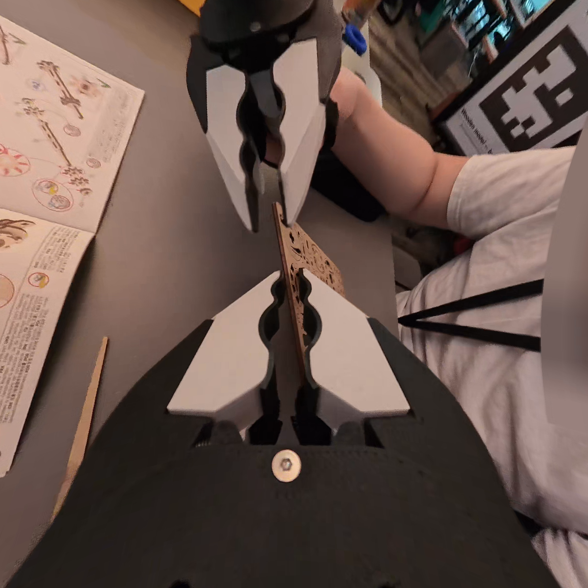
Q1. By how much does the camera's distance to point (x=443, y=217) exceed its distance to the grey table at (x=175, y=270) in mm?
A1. 161

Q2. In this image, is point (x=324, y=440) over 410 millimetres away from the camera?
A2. no

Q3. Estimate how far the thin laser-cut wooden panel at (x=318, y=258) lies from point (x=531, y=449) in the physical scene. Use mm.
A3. 275

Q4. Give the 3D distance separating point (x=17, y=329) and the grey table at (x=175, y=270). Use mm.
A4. 96

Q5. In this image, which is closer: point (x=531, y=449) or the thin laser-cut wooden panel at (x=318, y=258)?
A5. thin laser-cut wooden panel at (x=318, y=258)

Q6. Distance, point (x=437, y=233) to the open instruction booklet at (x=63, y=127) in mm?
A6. 2342

